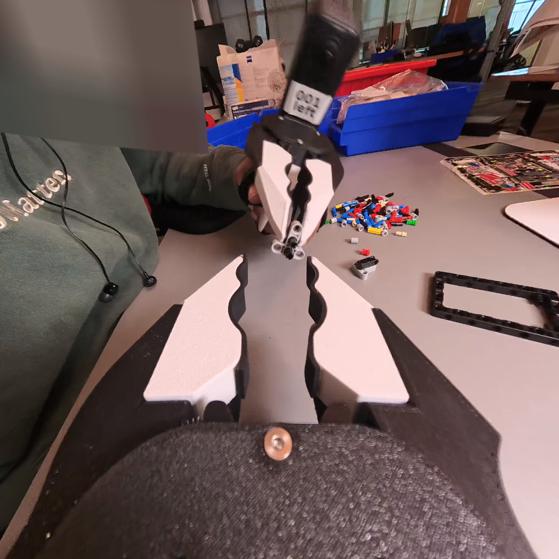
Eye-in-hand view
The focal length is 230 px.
Order point (532, 210) and point (173, 211) by distance to the camera: which is closest? -> point (532, 210)
Work out how far point (231, 167) is from the camera's viewpoint. A rough figure will do. -> 32 centimetres
Need depth of point (478, 287) from the camera. A rough figure will do. -> 22 centimetres
Which one is more in the foreground, point (478, 69) or point (243, 206)? -> point (243, 206)
Quick one: depth of point (294, 514)? A rough figure will do. -> 4 centimetres
